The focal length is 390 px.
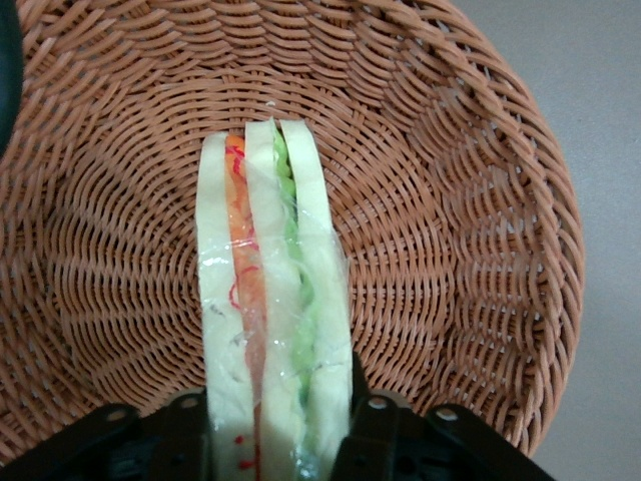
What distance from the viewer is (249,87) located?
0.186 m

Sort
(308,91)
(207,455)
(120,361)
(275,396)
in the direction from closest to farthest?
(207,455)
(275,396)
(308,91)
(120,361)

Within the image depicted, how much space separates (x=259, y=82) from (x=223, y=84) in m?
0.017

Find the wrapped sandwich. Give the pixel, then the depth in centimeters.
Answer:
[269,331], 12.1 centimeters

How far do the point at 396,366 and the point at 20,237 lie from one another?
20.5cm

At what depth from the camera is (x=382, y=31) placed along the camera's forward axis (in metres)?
0.151

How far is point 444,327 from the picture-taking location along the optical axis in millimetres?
204

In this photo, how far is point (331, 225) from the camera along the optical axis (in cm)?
13.8

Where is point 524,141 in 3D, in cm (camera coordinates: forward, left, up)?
(14.2, -7.4, 3.8)

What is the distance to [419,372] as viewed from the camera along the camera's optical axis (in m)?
0.209

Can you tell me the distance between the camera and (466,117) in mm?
154

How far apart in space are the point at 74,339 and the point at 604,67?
12.28 inches

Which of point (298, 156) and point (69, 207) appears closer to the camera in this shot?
point (298, 156)

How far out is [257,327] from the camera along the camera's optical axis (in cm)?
12.0

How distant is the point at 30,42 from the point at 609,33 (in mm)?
259

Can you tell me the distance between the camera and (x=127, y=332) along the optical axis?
211 millimetres

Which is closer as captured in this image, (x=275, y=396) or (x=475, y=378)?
(x=275, y=396)

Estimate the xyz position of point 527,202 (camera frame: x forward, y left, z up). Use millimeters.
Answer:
(153, -81, 17)
